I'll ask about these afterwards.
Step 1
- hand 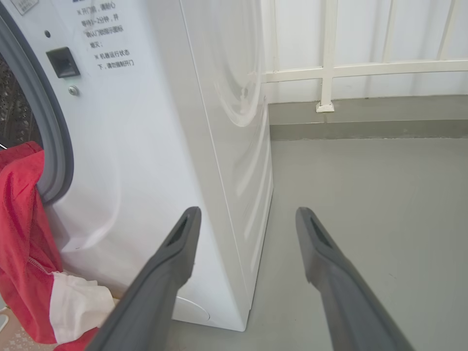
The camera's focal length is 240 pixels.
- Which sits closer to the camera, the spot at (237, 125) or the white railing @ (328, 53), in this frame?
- the spot at (237, 125)
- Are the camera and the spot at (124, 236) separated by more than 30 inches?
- no
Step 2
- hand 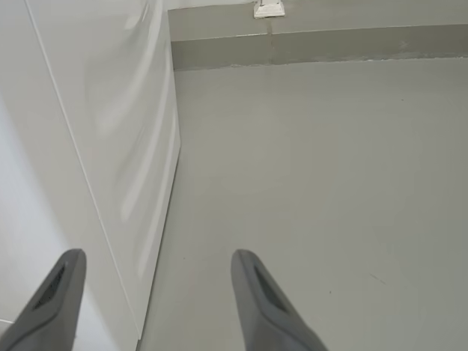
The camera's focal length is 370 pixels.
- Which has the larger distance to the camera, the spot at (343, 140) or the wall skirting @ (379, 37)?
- the wall skirting @ (379, 37)
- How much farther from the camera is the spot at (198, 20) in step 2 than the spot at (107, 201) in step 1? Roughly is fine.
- 30 inches
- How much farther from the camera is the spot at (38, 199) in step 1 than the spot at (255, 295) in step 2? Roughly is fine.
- 9 inches
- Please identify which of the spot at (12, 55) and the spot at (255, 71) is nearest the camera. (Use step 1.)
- the spot at (12, 55)
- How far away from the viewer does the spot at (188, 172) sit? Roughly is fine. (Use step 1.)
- around 9 inches
